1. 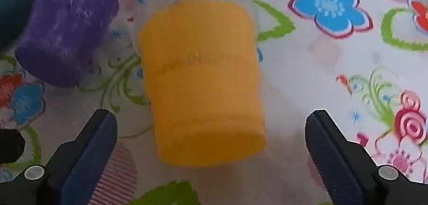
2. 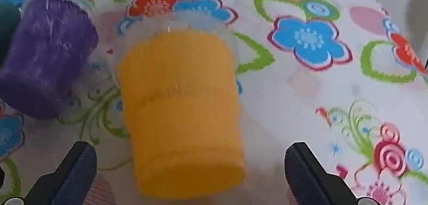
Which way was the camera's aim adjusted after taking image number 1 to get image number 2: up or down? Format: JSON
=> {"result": "up"}
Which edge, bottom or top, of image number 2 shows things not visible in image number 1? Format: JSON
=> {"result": "top"}
